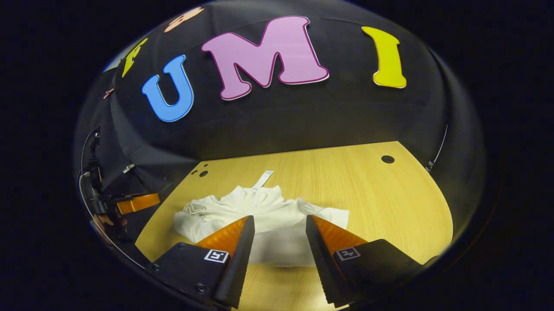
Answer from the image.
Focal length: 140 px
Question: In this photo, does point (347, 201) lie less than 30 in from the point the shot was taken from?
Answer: yep

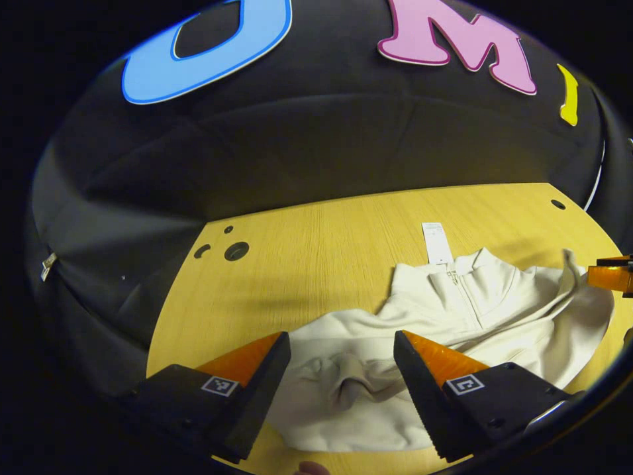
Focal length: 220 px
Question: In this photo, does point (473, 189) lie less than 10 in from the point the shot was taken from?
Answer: nope

